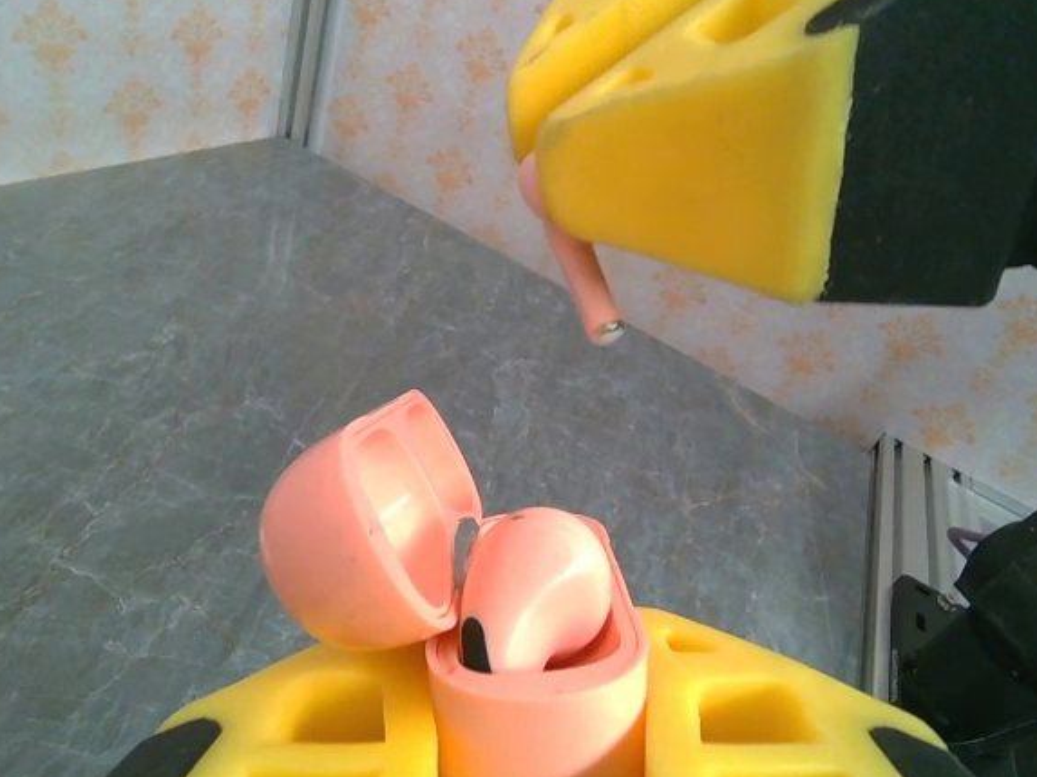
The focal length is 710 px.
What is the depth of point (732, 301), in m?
0.712
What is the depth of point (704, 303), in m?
0.724
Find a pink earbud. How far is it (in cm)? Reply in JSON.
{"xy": [534, 596], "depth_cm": 6.6}
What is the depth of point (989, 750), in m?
0.398
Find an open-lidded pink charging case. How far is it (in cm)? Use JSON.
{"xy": [366, 511], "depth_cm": 5.9}
